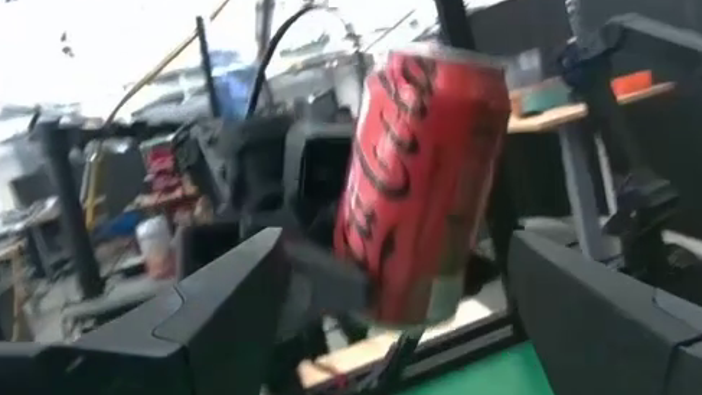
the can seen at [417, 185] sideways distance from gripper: right 0.5 inches
